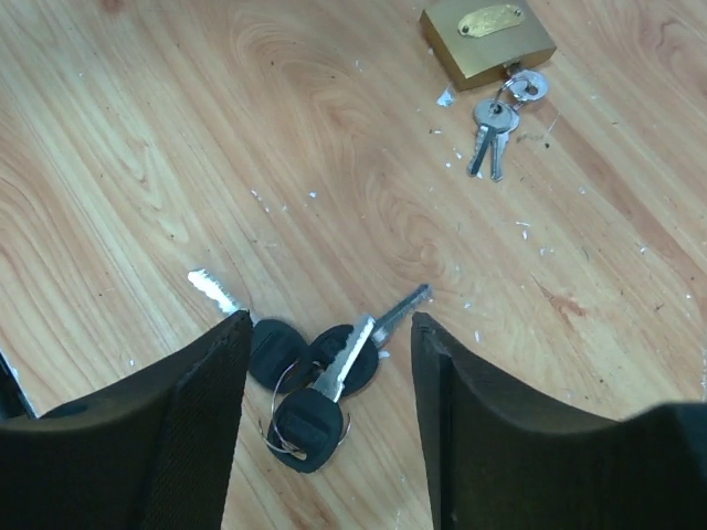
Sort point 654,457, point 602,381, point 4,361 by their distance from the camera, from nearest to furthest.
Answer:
1. point 654,457
2. point 4,361
3. point 602,381

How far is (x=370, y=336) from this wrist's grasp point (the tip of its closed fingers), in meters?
0.049

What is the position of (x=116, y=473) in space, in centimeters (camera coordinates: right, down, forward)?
(-3.1, 2.8, 6.3)

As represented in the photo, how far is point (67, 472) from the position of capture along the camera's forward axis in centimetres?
5.2

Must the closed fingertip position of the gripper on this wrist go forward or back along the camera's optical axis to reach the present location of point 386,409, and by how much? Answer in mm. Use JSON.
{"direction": "forward", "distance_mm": 43}

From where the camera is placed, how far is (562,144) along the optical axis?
23.8cm

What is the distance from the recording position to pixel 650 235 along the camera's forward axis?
229 millimetres

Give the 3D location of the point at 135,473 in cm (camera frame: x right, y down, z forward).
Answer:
(-3.2, 3.0, 6.8)

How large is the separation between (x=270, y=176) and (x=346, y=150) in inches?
1.49

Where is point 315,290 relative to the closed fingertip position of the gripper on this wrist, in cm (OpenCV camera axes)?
(-1.0, -0.8, 5.4)

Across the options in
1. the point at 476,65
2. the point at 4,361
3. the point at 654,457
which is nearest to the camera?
the point at 654,457

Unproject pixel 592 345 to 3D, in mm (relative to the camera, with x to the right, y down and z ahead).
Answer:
(106, 35, 210)

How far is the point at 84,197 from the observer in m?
0.203

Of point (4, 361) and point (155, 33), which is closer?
point (4, 361)

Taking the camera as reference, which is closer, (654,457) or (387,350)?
(654,457)

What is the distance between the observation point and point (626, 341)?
0.696 feet

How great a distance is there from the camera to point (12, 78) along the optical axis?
0.705 feet

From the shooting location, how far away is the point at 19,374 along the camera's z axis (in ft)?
0.592

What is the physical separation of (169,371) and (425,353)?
6.1 centimetres

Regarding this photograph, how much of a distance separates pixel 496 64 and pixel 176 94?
0.503 ft

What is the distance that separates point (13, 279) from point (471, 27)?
0.768 ft

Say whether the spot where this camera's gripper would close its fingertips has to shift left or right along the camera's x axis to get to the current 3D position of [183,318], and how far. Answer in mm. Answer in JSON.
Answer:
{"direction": "left", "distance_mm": 63}

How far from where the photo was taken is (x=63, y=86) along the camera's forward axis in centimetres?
21.7

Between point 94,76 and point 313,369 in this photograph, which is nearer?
point 313,369

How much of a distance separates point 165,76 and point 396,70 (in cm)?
11.3

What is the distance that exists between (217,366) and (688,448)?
9.4 centimetres

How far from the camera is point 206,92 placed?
224 millimetres
